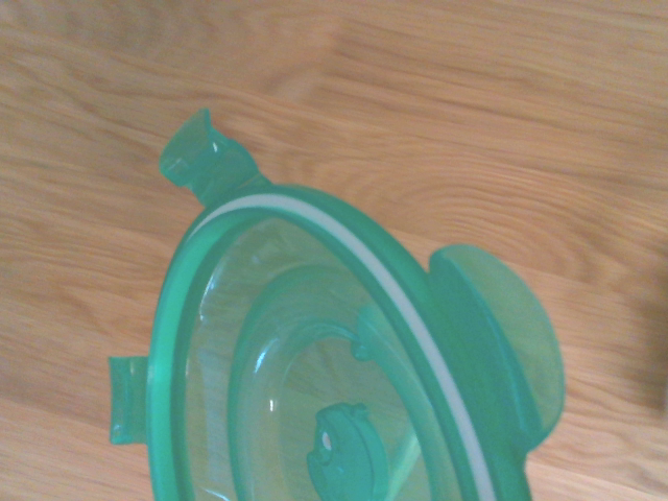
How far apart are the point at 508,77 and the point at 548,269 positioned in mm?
114

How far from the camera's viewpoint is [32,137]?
37.7cm

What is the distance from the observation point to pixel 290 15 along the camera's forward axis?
0.376m

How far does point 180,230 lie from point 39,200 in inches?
3.31

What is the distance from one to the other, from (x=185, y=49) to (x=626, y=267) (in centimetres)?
28.8

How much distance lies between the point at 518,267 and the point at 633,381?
3.68 inches

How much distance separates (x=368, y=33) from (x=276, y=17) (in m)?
0.056

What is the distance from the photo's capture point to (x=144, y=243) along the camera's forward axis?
37.7cm

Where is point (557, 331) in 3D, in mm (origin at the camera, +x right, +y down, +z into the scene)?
(130, 51, 373)

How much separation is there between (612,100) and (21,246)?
0.354 metres

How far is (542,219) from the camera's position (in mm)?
372

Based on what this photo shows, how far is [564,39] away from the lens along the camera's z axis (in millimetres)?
369

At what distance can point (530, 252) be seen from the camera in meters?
0.372

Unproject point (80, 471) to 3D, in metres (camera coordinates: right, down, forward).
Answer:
(-0.150, 0.134, 0.378)

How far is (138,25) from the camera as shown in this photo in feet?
1.236

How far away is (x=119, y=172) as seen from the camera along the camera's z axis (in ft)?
1.236

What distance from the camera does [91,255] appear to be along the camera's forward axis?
1.235ft

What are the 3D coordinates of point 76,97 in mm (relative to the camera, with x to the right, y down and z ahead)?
(-153, -87, 377)
